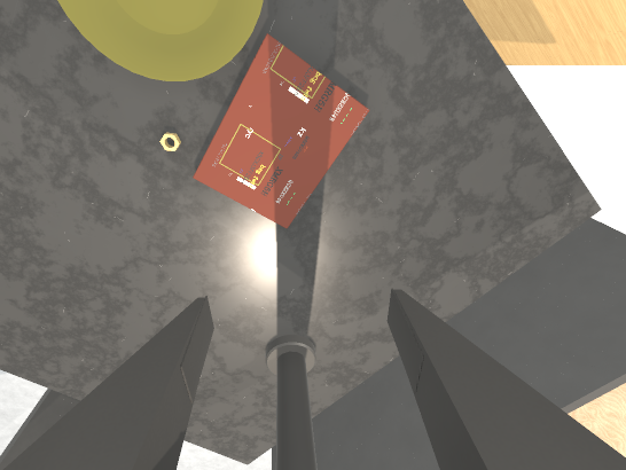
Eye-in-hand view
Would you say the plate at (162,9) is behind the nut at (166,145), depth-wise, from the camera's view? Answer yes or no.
no
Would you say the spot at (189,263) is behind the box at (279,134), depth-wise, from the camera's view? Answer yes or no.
yes
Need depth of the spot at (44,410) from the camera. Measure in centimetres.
105 centimetres
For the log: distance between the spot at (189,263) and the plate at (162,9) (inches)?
12 inches
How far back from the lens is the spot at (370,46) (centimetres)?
36 centimetres
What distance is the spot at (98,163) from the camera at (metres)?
0.38 metres
